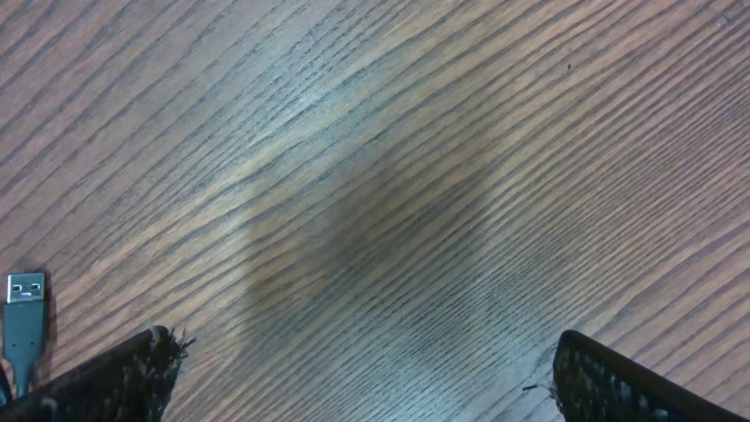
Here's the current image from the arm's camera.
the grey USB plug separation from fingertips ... 18 cm
